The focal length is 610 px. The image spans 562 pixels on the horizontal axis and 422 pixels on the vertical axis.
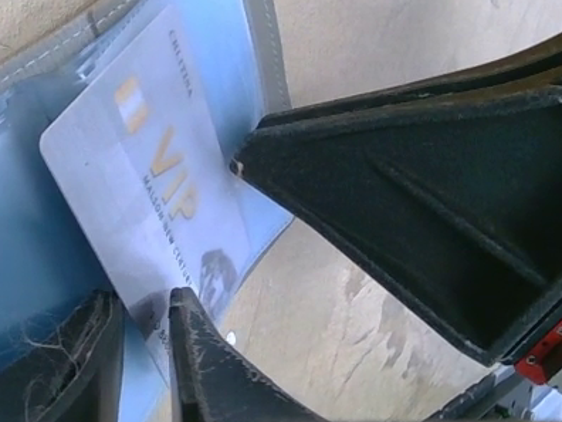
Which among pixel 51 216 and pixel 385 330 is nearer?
pixel 51 216

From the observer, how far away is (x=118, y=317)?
0.449 ft

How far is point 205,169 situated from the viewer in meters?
0.157

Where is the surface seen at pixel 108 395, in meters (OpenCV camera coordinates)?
(-0.037, 0.040, 0.128)

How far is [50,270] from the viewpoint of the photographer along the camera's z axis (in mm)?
129

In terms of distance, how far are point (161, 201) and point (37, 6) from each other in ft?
0.170

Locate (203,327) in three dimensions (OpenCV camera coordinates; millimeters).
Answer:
(-15, 21, 112)

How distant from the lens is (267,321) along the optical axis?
22.2cm

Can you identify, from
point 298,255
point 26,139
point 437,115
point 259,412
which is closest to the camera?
point 259,412

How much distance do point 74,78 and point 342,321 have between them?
17.6 cm

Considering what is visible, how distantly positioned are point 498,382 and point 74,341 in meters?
0.428

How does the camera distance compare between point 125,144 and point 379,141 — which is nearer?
point 125,144

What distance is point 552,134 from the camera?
14.0 cm

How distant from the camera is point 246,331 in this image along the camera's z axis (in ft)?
0.696

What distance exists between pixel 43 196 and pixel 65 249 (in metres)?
0.014

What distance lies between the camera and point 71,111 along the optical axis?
11.5cm

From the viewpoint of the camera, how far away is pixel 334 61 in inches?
8.65

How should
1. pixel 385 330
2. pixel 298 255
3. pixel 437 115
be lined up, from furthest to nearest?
pixel 385 330
pixel 298 255
pixel 437 115

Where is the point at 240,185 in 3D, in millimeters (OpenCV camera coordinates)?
(-12, -7, 174)

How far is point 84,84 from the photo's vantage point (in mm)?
120

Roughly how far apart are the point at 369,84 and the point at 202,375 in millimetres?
176

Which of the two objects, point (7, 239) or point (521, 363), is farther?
point (521, 363)

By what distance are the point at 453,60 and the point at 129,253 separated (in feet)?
0.705
